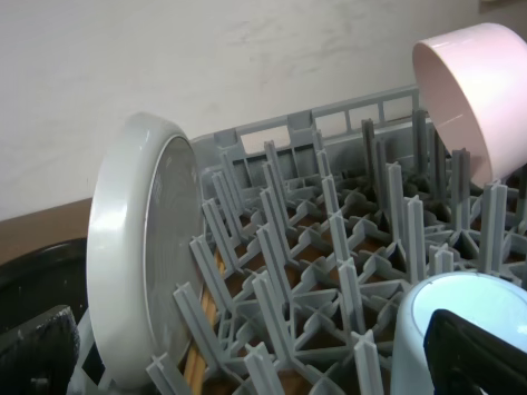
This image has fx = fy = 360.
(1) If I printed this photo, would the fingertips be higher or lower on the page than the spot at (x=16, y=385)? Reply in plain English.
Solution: In the photo, the fingertips appear higher than the spot at (x=16, y=385).
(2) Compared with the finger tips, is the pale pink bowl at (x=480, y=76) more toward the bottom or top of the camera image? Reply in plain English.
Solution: The pale pink bowl at (x=480, y=76) is closer to the top edge than the finger tips.
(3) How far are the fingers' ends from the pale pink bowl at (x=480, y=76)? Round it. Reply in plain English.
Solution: Distance is 22 cm.
